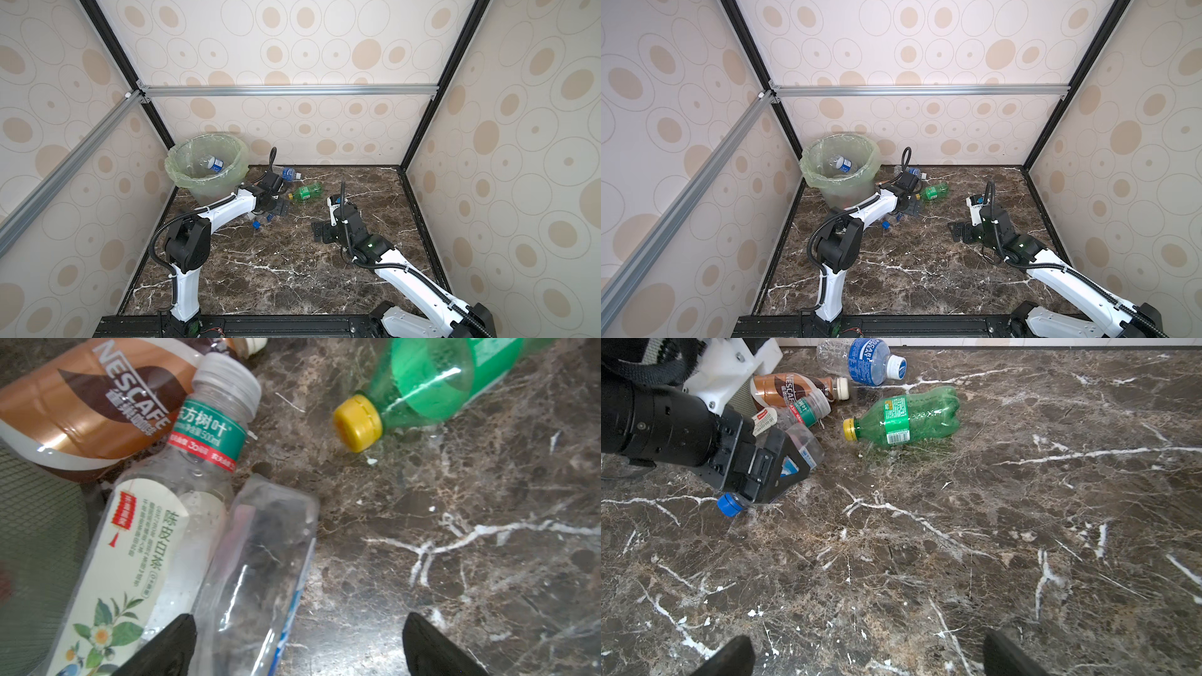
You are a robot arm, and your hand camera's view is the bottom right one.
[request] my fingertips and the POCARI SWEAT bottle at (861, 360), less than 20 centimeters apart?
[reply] nope
